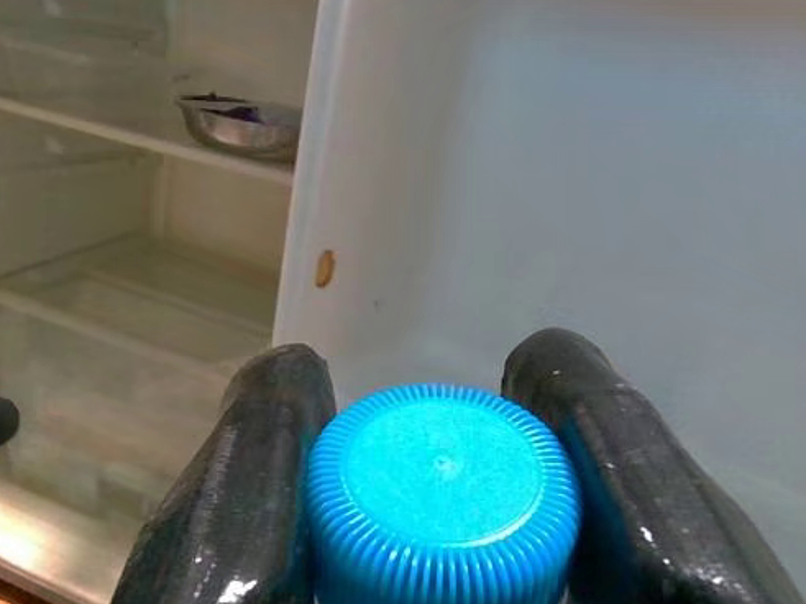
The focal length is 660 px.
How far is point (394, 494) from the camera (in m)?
0.068
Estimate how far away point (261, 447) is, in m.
0.069
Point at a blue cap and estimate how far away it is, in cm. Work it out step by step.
Pixel: (442, 493)
Opposite edges: (314, 544), (579, 513)
Span in pixels = √((579 − 314)² + (544 − 513)²) = 267 px
Physical span ≈ 2.7 cm
Depth = focal length × physical span ÷ span in pixels = 660 × 2.7 ÷ 267 = 6.7 cm
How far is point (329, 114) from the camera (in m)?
0.232
